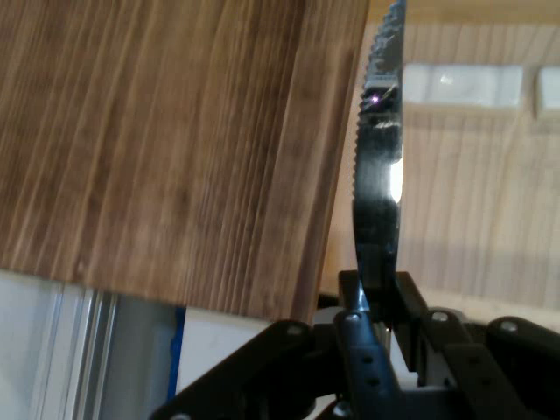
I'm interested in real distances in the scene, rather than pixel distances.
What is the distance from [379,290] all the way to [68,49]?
1.512 ft

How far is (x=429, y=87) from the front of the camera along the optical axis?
487 millimetres

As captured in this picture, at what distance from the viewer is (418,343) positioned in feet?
0.463

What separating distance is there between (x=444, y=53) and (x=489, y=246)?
0.189 meters

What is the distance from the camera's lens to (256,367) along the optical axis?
0.116 m

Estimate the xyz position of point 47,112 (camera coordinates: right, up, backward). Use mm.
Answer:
(-222, 93, -510)

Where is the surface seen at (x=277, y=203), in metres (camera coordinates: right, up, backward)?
(-0.002, 0.005, -0.416)

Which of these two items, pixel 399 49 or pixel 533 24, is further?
pixel 533 24

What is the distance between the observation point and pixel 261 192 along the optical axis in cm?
42.3

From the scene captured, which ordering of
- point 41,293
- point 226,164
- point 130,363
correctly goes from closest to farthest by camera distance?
point 226,164 → point 41,293 → point 130,363

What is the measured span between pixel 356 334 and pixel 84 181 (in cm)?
40.7

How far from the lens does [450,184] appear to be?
48.7 cm

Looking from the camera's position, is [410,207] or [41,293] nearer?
[410,207]

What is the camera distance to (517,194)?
0.467m

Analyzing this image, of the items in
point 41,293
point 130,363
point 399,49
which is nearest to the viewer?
point 399,49

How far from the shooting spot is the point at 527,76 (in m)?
0.483

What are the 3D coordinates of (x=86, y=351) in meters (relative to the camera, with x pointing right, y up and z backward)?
(-0.219, -0.160, -0.602)

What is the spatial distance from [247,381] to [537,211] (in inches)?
16.48

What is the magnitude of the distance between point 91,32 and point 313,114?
248mm

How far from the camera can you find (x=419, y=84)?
490mm

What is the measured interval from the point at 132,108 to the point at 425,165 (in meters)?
0.275

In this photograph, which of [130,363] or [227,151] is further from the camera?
[130,363]

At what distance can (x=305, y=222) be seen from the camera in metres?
0.407
